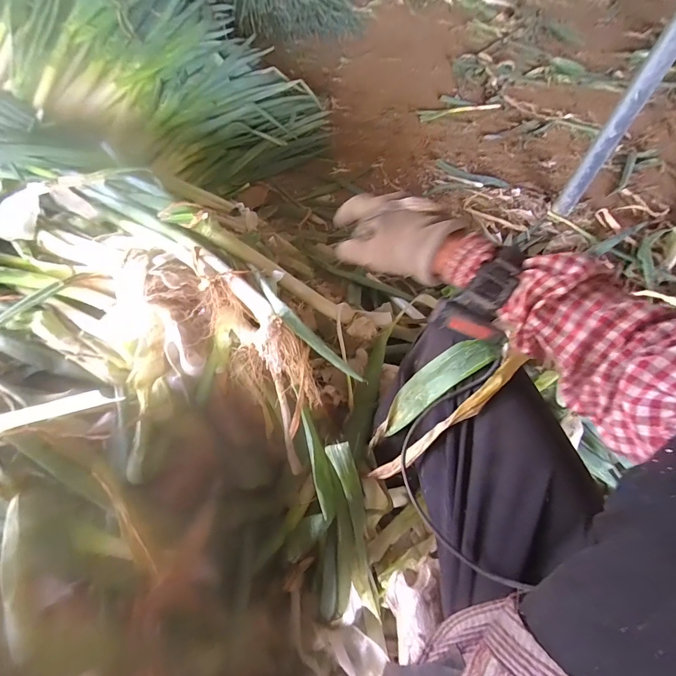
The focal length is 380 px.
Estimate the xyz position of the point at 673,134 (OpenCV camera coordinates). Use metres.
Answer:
(1.502, -0.910, 1.682)

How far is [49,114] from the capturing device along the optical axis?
95.7cm

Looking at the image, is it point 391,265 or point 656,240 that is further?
point 656,240

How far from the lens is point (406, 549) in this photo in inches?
24.18

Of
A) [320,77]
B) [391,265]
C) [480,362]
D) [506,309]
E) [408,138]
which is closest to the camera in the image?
[506,309]

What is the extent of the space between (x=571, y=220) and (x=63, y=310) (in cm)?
141.3

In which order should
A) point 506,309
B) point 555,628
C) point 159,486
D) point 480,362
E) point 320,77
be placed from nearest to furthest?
point 555,628 < point 506,309 < point 480,362 < point 159,486 < point 320,77

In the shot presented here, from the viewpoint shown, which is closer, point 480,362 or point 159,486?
point 480,362

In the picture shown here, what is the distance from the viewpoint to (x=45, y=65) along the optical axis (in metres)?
0.990

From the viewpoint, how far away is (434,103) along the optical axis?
173.2 centimetres

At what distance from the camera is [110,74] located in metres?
1.071

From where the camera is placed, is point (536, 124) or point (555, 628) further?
point (536, 124)

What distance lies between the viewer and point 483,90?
6.030ft

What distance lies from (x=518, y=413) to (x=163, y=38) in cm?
141.3

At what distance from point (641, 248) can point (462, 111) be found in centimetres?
98.1

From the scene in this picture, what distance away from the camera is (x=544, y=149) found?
155.2cm

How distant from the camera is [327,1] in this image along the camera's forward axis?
6.553ft

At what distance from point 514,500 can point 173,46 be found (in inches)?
57.68

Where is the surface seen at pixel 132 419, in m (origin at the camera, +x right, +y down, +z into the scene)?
(-0.298, 0.119, 0.544)

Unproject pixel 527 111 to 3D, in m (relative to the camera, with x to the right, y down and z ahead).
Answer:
(0.869, -1.038, 1.723)

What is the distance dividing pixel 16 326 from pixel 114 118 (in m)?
0.719

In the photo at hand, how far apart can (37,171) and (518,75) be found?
7.475 ft

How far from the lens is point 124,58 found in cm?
109.8
